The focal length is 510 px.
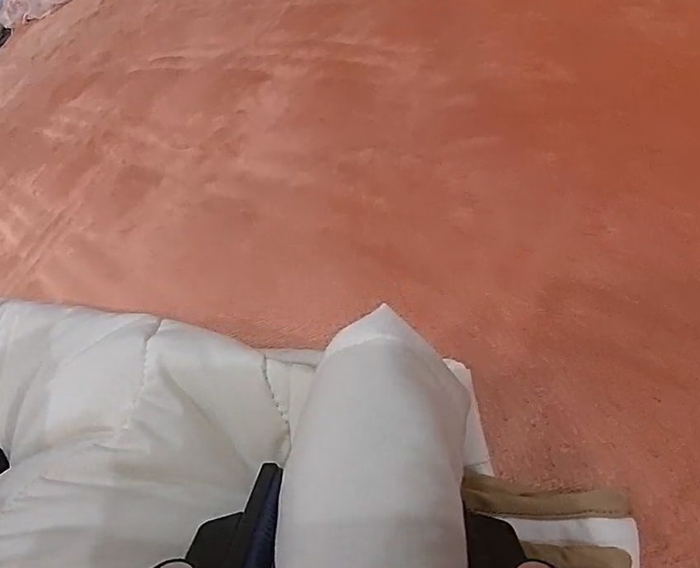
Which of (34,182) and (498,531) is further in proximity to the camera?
(34,182)

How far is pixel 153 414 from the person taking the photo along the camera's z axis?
124 mm

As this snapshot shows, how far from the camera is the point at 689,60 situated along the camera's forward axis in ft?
0.644

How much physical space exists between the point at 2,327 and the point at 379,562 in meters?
0.176

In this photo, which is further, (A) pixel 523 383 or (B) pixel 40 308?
(B) pixel 40 308

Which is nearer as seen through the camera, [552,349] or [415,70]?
[552,349]

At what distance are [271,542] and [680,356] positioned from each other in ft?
0.388

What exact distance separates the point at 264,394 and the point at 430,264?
0.074m

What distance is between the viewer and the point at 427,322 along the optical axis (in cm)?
15.7

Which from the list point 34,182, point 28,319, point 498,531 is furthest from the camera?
point 34,182

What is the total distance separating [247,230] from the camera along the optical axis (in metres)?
0.213

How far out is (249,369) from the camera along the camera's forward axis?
0.129 metres

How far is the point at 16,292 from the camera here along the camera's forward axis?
0.878 ft

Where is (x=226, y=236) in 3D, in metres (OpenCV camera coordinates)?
(-0.053, -0.021, 0.215)

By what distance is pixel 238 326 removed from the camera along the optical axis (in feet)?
0.597

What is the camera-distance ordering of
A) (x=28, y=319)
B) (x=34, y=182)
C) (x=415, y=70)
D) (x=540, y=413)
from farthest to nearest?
1. (x=34, y=182)
2. (x=415, y=70)
3. (x=28, y=319)
4. (x=540, y=413)

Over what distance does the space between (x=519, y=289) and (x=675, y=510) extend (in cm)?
8.1

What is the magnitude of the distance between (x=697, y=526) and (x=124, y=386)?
0.518 feet

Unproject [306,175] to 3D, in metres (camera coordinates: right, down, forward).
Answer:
(-0.019, -0.048, 0.221)

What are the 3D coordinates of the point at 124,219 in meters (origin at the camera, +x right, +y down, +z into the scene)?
(-0.122, -0.038, 0.259)

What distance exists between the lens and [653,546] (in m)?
0.096

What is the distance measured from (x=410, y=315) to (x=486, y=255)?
3.3 centimetres

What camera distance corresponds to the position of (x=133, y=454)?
11.5 cm
